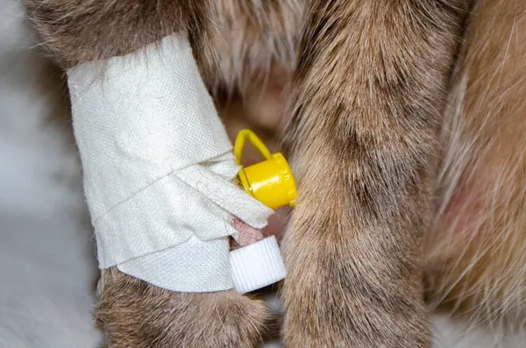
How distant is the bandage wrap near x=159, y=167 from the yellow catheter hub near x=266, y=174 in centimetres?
1.7

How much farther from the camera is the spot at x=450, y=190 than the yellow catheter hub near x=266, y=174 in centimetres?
2.4

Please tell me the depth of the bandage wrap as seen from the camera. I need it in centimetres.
13.2

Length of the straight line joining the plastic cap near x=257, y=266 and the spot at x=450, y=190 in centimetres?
4.4

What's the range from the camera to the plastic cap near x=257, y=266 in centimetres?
13.8

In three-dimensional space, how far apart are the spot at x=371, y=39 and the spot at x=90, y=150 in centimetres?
4.6

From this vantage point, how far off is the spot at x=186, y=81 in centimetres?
13.6

